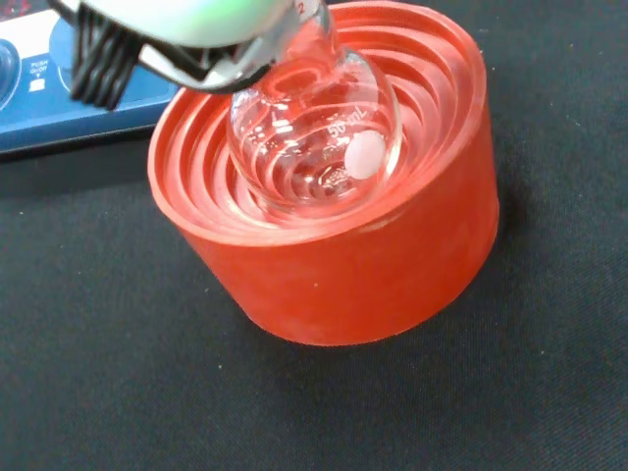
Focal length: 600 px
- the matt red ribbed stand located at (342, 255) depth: 137 mm
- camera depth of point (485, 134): 148 mm
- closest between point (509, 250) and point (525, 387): point (525, 387)
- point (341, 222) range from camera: 133 mm
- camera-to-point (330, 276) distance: 143 mm
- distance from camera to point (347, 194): 155 mm
